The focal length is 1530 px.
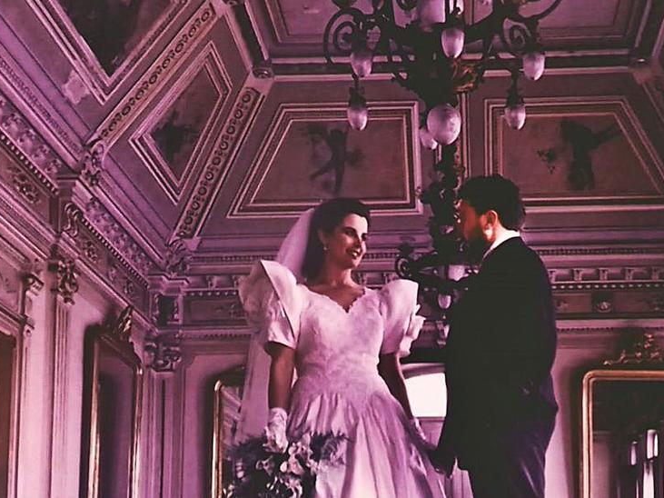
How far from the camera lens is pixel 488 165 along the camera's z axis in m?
13.7

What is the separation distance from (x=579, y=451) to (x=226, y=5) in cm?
506

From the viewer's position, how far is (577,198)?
13855mm

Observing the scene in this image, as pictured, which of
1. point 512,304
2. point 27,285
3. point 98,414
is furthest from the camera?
point 98,414

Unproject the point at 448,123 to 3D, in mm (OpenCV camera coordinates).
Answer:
(548, -593, 7201)

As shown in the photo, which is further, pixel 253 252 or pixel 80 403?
pixel 253 252

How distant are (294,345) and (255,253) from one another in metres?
8.73

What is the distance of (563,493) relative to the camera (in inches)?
530

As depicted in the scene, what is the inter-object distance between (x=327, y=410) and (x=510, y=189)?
38.6 inches

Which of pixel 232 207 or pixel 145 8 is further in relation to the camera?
pixel 232 207

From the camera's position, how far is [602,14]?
1221 cm

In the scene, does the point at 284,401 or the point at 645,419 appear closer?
the point at 284,401

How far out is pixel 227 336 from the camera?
14178 mm

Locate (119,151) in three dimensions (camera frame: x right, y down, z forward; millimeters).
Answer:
(-1670, -767, 12038)

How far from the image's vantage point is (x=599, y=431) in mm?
13588

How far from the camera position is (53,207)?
1096cm

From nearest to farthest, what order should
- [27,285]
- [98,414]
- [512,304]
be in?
[512,304] < [27,285] < [98,414]

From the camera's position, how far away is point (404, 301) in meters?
5.49

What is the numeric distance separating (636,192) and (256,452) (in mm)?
9308

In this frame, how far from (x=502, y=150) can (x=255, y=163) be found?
2215mm

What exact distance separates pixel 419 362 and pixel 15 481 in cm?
493

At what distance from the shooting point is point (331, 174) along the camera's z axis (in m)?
13.8

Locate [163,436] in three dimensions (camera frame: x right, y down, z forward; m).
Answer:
(-1.53, 1.70, 13.89)
